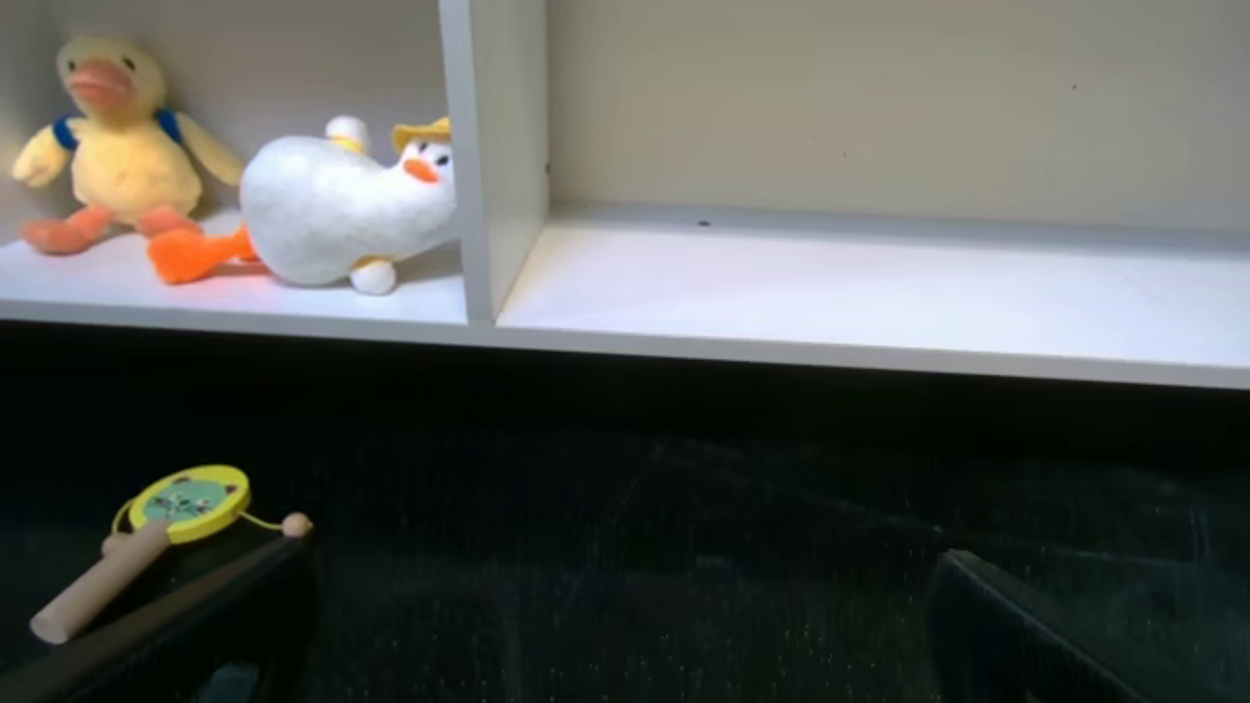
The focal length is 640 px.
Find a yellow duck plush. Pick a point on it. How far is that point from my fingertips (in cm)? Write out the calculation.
Where the fingertips would meet: pixel (623, 554), depth ≈ 9.9 cm
Yellow duck plush: pixel (127, 143), depth ≈ 38.1 cm
Ahead = object depth - fingertip depth = 38.1 - 9.9 = 28.2 cm
Right of the fingertips ≈ -29.7 cm
Down from the fingertips ≈ -15.9 cm
Total distance = sqrt(ahead^2 + right^2 + down^2) = sqrt(28.2^2 + (-29.7)^2 + (-15.9)^2) = 43.9 cm
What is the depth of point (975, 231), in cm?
44.8
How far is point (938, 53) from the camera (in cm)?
41.5
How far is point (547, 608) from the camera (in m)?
0.279
